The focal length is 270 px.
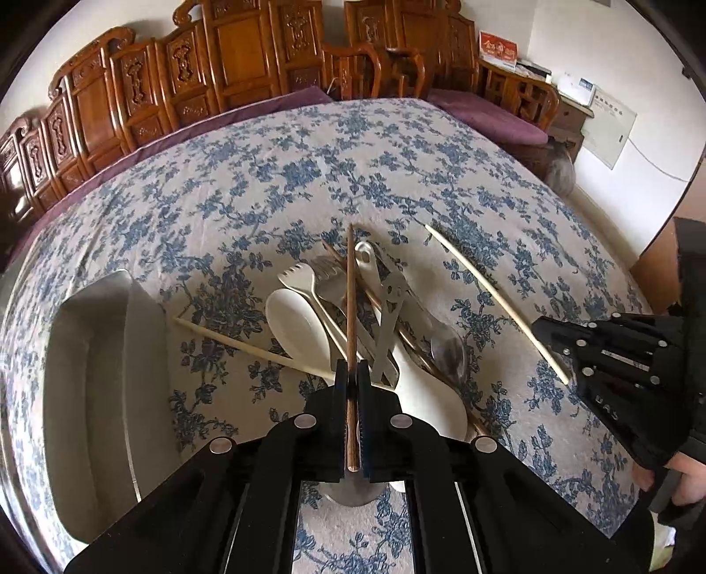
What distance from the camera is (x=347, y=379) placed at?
0.338ft

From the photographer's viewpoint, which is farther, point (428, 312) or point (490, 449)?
point (428, 312)

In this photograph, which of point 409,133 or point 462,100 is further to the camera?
point 462,100

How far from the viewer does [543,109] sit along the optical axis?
73.7cm

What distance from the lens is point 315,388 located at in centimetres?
17.2

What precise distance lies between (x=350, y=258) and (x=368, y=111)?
41.2 cm

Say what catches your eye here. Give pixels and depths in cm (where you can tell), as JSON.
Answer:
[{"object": "white spoon", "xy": [299, 328], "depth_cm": 18.2}, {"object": "large white scoop", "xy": [431, 397], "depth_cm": 14.5}, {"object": "dark brown chopstick", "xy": [350, 301]}, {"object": "white fork", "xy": [303, 278], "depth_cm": 19.3}, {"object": "metal fork", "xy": [328, 276], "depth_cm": 20.2}, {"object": "metal spoon", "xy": [449, 350], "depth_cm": 18.5}]

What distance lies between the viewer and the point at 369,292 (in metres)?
0.205

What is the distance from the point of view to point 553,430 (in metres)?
0.146

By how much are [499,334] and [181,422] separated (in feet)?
0.822

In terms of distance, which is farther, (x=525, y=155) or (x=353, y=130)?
(x=525, y=155)

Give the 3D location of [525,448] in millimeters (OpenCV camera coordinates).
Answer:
(123, 105, 142)

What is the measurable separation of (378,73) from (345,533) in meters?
0.805

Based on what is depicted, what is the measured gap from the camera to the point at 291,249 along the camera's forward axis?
23.7cm

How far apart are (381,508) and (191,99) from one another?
1.305m

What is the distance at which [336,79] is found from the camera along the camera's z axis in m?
0.771

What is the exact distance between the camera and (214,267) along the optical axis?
0.227 meters

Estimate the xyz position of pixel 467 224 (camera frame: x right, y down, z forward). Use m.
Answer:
(0.121, -0.080, 0.258)
